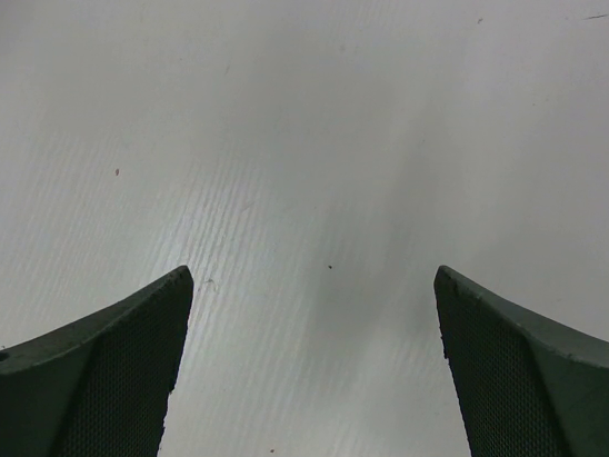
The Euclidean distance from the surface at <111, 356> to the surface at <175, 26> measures 9 inches.
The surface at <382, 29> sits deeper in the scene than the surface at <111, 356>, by 6 inches.
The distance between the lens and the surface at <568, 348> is 3 inches.
